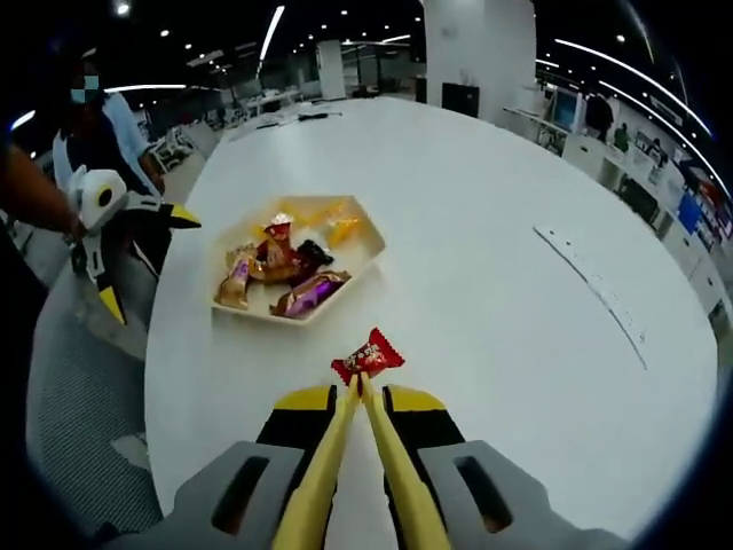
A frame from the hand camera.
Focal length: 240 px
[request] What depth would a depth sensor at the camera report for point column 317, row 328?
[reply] Estimated at 22.5 centimeters.
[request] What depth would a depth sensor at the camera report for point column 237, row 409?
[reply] Estimated at 17.3 centimeters.
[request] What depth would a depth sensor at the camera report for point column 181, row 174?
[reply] Estimated at 336.8 centimeters.
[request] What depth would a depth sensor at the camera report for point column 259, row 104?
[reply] Estimated at 386.2 centimeters.
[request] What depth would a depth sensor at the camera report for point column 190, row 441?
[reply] Estimated at 14.5 centimeters.
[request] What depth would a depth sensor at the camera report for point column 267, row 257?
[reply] Estimated at 26.6 centimeters.
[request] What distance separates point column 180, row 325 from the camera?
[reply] Point column 180, row 325 sits about 23.4 centimeters away.
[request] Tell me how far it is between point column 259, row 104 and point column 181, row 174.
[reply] Estimated: 221.7 centimeters.
